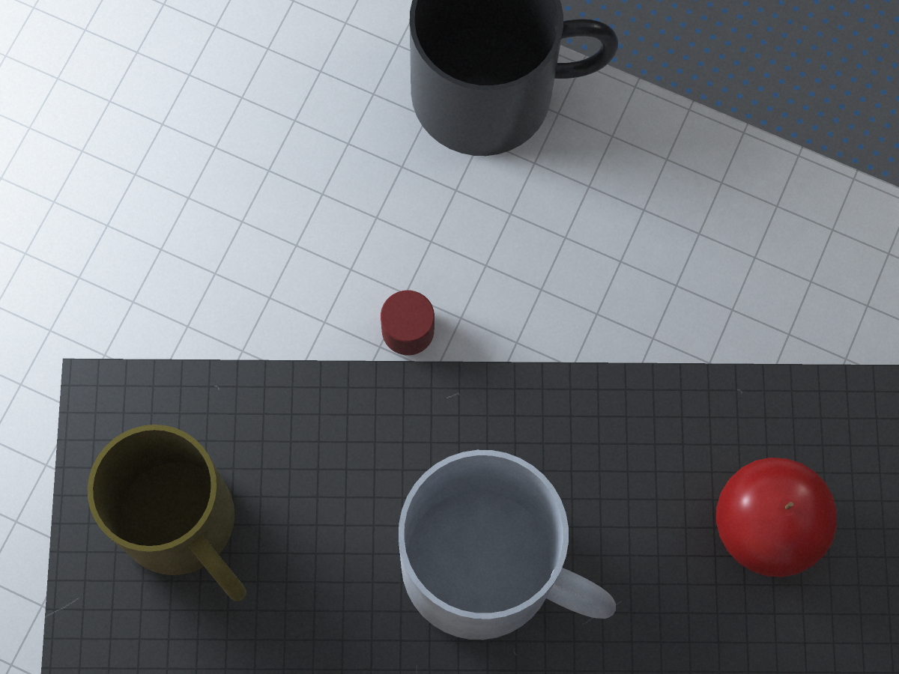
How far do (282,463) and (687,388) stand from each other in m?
0.248

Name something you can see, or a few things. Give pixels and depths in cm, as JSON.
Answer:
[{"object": "mug", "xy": [164, 503], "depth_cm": 100.5}]

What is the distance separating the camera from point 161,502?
100.5 cm

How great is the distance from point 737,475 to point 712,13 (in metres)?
1.282

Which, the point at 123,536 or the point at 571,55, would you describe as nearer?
the point at 123,536

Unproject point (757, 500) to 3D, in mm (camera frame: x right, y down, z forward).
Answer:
(172, 92, 953)

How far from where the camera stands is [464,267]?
3.452 ft

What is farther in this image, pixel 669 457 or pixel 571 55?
pixel 571 55

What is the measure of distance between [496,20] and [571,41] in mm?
1074

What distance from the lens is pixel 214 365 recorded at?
1.032m

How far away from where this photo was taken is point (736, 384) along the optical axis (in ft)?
3.391

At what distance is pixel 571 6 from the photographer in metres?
2.147

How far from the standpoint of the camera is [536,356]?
1.037 m

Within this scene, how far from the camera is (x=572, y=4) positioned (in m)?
2.148

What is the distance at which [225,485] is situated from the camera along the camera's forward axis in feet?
3.243

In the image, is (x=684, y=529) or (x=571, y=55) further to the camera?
(x=571, y=55)

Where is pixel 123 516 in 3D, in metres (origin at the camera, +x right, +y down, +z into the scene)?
(-0.192, 0.106, 1.003)

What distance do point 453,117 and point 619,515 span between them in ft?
0.846
